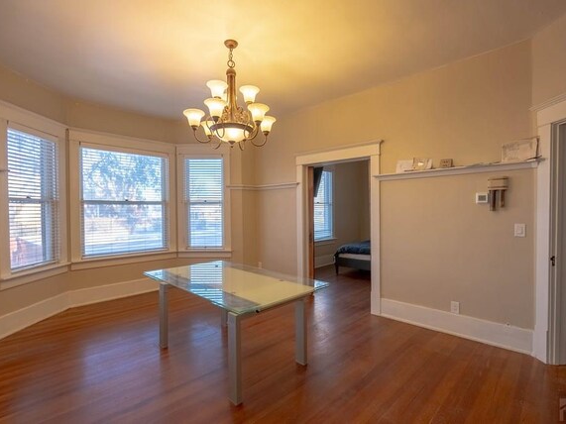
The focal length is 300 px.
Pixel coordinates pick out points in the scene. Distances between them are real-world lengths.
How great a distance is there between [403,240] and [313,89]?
2.13 m

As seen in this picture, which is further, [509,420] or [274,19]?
[274,19]

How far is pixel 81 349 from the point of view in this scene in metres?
2.89

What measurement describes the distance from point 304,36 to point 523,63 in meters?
1.99

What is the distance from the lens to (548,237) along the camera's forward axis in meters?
2.52

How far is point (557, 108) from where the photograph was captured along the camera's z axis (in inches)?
94.6

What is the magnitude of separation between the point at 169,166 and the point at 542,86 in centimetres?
469

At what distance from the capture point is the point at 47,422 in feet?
6.28

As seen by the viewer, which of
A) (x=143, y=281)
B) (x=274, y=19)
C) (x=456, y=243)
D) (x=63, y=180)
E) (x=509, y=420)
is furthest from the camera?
(x=143, y=281)

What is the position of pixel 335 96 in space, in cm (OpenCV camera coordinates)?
(69, -152, 398)

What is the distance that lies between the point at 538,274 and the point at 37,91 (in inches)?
218

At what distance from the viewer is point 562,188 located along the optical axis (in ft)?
8.14

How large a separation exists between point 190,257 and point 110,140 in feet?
7.01

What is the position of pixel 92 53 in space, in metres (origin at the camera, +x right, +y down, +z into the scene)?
(-1.77, -1.48, 2.81)

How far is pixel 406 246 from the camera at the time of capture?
11.5 ft

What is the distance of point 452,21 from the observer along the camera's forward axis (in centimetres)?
242

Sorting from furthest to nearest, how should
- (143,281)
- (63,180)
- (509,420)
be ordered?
(143,281) → (63,180) → (509,420)

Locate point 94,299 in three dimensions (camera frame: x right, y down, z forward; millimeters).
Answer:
(-2660, 1239, 4252)

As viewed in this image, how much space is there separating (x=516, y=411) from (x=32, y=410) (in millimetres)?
3233

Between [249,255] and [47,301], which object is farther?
[249,255]

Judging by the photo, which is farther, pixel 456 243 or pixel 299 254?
pixel 299 254

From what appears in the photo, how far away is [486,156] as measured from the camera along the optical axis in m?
2.94

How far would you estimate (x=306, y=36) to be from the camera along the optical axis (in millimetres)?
2562
